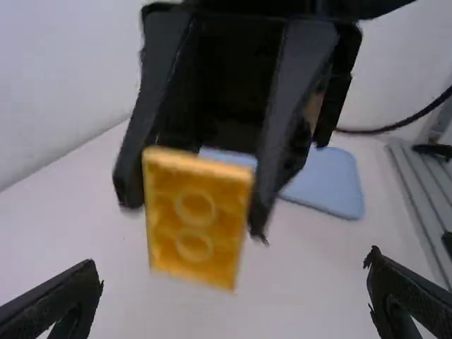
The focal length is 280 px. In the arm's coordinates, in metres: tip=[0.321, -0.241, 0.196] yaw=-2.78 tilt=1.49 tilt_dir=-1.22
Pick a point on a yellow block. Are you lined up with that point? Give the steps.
Yellow block: pixel (196, 222)
Spot straight below the gripper: (233, 272)
Offset right in the image ~ -0.013 m
Offset up in the image ~ -0.006 m (measured parallel to the ground, though from here the point appears above the landing spot)
Image right, in the arm's axes = (cos(yaw), sin(yaw)) = (cos(-2.78), sin(-2.78)) = (-0.935, -0.354)
Image up, in the arm's axes = (-sin(yaw), cos(yaw)) = (0.354, -0.935)
Move = offset right * image right + offset up * image up = -0.013 * (-0.935, -0.354) + (-0.006) * (0.354, -0.935) = (0.010, 0.010) m
New position = tip + move = (0.321, -0.241) + (0.010, 0.010) = (0.331, -0.231) m
Length of the move = sqrt(0.010**2 + 0.010**2) = 0.014 m
Lined up (within 0.02 m)? 0.014 < 0.02, so yes
